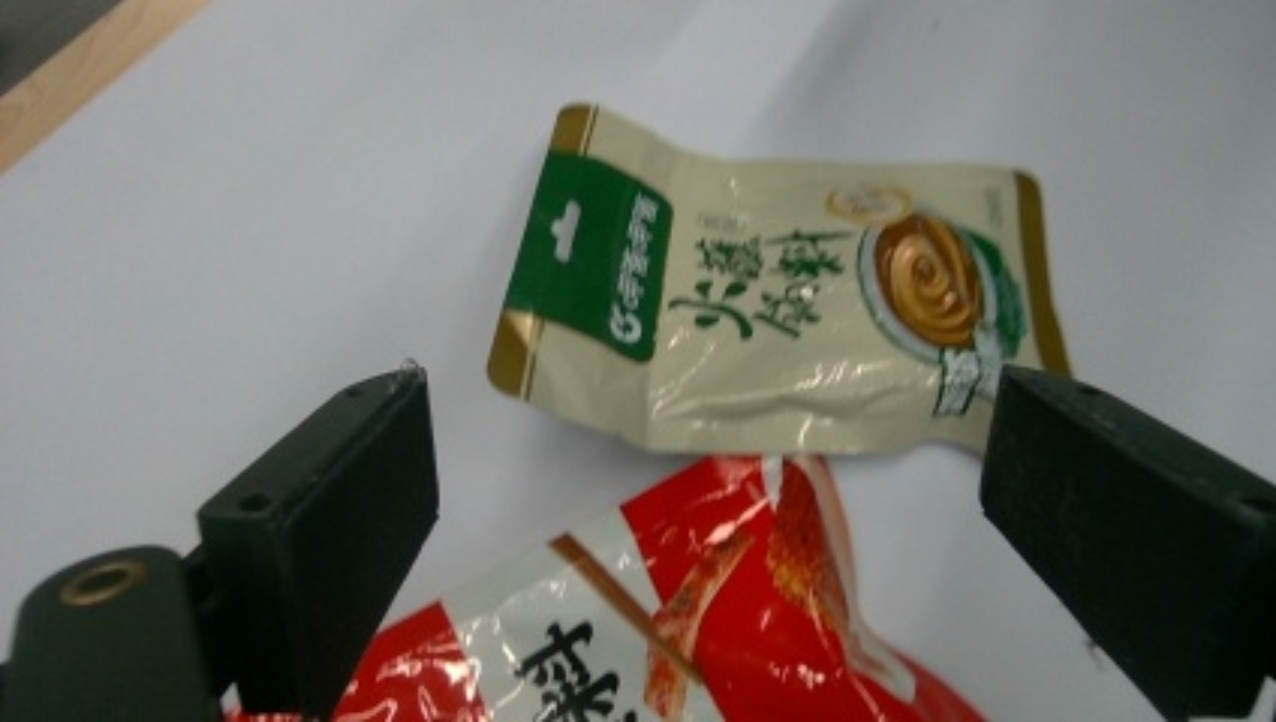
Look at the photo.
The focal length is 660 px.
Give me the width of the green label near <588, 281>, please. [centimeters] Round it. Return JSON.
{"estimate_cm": 5}
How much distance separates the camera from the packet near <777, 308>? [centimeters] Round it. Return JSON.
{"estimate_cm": 21}
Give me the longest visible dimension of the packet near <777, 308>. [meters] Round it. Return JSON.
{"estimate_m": 0.17}
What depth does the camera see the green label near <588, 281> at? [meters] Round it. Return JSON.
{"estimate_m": 0.20}
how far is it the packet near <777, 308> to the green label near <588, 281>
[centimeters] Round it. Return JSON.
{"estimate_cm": 6}
